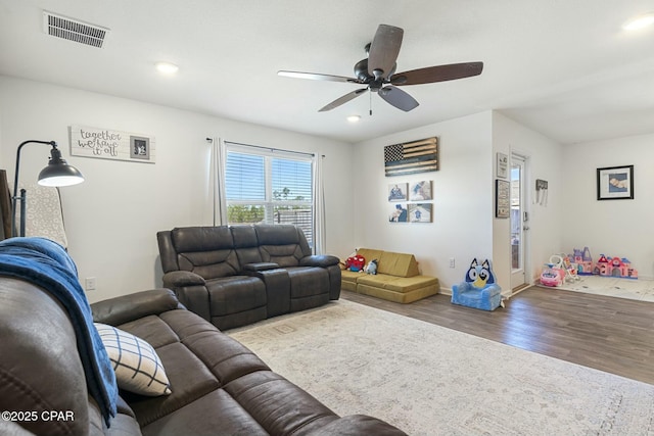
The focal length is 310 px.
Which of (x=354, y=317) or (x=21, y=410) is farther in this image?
(x=354, y=317)

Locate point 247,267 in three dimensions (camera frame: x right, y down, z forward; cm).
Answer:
(-96, 60, 380)

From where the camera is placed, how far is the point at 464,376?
227cm

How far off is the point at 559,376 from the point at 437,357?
32.5 inches

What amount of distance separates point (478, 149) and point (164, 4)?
3802mm

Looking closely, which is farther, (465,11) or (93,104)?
(93,104)

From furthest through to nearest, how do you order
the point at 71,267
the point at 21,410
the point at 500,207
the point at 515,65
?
the point at 500,207 → the point at 515,65 → the point at 71,267 → the point at 21,410

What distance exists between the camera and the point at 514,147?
4539 millimetres

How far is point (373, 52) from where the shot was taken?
1986 millimetres

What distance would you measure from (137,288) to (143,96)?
2.20 m

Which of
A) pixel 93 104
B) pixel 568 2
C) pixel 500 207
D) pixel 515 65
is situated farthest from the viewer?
pixel 500 207

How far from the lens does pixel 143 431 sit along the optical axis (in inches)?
42.2

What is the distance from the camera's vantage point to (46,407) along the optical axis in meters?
0.49

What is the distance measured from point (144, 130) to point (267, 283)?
2323 millimetres

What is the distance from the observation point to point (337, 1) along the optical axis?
1.95 meters

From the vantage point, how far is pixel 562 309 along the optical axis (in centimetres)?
378

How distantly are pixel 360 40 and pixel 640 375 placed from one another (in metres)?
3.20

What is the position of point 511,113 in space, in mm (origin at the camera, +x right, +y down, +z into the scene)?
(2477, -1400, 4188)

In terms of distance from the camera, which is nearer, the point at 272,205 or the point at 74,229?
the point at 74,229

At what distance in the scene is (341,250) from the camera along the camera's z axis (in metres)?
5.78

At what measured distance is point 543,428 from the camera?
1722 mm

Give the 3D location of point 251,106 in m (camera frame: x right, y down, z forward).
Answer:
(-0.92, -1.37, 3.84)

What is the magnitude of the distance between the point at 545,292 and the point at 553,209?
2096 mm
